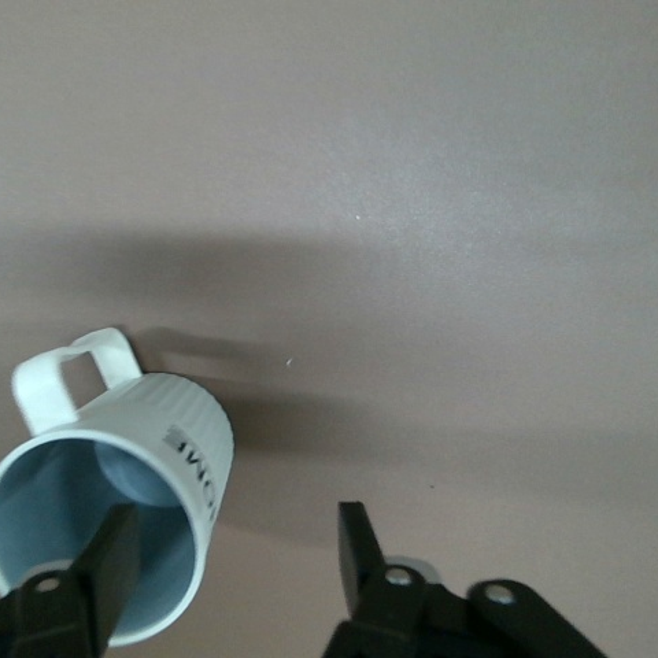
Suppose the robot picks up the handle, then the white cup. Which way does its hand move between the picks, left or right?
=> Right.
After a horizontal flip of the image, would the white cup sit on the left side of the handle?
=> Yes.
